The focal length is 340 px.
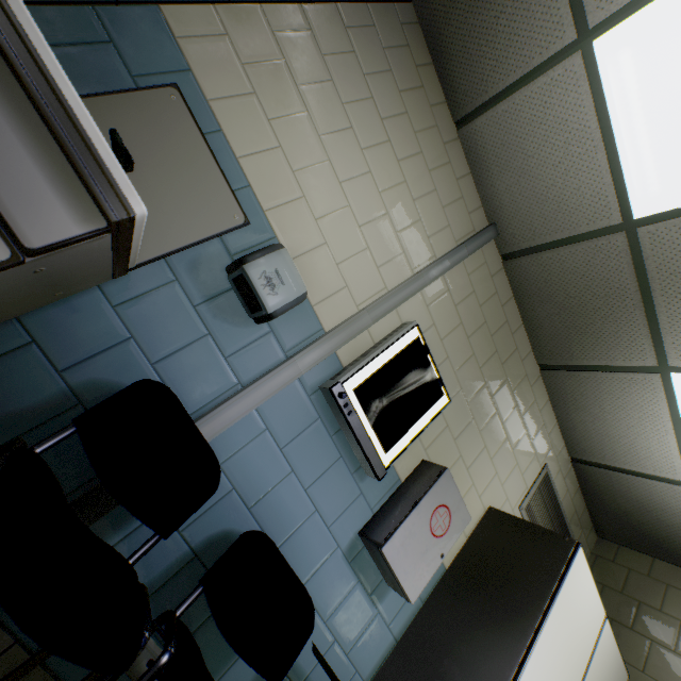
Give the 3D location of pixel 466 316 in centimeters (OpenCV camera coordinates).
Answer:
(89, -17, 240)

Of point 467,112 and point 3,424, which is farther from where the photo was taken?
point 467,112

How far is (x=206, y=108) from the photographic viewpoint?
1475mm

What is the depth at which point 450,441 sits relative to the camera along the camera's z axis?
2.25 m

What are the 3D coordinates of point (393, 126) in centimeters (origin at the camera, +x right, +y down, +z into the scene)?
(32, -131, 208)

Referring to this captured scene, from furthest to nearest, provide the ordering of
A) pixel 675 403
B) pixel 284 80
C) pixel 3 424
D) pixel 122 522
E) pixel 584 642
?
1. pixel 675 403
2. pixel 584 642
3. pixel 284 80
4. pixel 122 522
5. pixel 3 424

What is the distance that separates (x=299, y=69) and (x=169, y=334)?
1.49 metres

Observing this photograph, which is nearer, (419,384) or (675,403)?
(419,384)

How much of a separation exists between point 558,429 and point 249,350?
2908mm

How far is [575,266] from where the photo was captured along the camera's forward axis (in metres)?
2.31

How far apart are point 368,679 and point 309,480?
46.1 inches

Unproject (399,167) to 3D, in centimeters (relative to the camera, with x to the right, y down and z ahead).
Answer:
(36, -107, 210)

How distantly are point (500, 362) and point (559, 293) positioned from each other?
0.64 m

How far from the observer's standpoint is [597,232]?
2133mm

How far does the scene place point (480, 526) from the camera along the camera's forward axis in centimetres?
230

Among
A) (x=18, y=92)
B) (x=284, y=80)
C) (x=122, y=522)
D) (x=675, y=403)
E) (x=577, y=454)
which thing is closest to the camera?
(x=18, y=92)

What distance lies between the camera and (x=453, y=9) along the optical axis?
6.81ft

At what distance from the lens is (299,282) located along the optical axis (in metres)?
1.49

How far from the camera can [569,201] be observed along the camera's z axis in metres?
2.14

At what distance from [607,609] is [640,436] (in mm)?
1564

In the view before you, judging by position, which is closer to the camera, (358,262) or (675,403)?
(358,262)

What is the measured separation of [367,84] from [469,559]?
9.63 ft

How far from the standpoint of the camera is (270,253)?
4.55 feet
